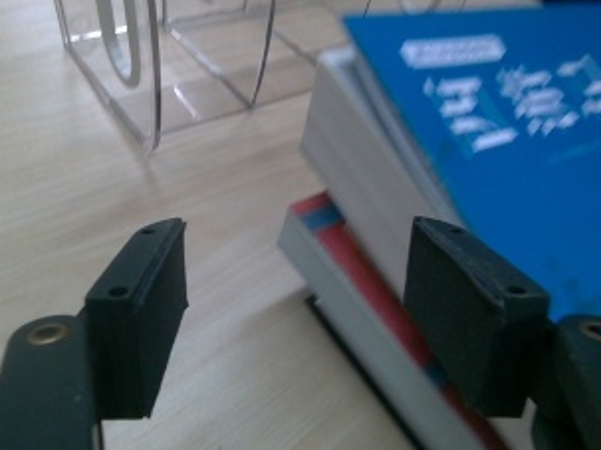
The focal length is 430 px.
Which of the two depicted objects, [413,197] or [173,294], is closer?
[173,294]

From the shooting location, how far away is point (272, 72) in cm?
31.6

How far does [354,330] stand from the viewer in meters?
0.16

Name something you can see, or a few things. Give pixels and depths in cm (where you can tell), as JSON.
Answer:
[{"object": "blue book", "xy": [550, 133]}, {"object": "red-edged book", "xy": [371, 302], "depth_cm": 14.6}]

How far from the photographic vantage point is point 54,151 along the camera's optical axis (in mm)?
221

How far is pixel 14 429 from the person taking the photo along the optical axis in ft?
0.15

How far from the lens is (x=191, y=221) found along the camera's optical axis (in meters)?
0.22

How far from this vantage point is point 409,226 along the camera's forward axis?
0.13m

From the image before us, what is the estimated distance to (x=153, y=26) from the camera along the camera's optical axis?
16.6cm

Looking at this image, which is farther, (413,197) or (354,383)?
(354,383)

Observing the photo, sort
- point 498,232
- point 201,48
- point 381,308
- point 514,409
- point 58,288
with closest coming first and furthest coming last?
point 514,409 < point 498,232 < point 381,308 < point 58,288 < point 201,48

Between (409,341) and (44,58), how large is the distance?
27.8 centimetres

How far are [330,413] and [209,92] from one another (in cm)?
21.0

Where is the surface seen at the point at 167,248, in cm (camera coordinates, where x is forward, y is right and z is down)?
(8.4, -2.7, 0.5)

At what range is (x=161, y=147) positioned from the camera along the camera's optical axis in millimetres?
243

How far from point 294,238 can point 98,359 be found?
10.5 cm

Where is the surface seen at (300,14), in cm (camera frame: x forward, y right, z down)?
(38.2, -0.1, -18.7)

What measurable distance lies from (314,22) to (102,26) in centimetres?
22.0
